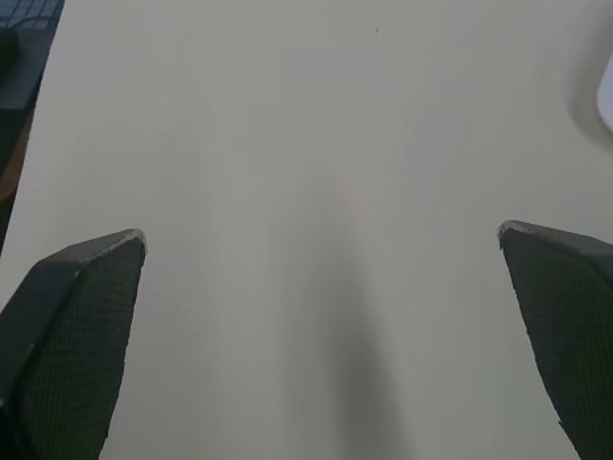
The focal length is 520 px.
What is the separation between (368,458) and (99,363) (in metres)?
0.10

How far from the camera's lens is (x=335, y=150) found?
20.7 cm

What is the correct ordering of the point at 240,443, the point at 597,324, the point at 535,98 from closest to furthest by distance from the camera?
the point at 597,324
the point at 240,443
the point at 535,98

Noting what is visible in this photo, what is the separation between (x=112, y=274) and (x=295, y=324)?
0.09 m

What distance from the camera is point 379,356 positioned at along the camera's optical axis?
0.533ft

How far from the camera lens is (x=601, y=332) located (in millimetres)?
74

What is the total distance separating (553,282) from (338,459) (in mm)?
87

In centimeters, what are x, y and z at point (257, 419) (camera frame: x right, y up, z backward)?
(-1.4, -5.3, -14.9)

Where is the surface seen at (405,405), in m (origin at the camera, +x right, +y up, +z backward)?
(0.028, -0.050, -0.155)

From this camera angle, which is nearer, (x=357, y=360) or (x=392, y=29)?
(x=357, y=360)

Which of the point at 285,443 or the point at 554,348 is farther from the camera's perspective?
the point at 285,443

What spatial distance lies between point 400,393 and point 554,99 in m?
0.15

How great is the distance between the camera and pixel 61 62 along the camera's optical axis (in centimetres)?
23.3

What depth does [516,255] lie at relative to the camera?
3.72 inches

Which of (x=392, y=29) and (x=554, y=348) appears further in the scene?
(x=392, y=29)

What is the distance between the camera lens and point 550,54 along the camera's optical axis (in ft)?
0.80

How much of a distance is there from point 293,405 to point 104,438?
0.08 meters

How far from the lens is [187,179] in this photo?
0.20m

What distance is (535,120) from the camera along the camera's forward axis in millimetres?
219

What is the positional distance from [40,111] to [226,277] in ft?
0.39

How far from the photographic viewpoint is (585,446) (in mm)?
78

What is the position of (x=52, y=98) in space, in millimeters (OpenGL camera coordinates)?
(-113, 58, -220)

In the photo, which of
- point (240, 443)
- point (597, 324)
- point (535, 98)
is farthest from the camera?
point (535, 98)
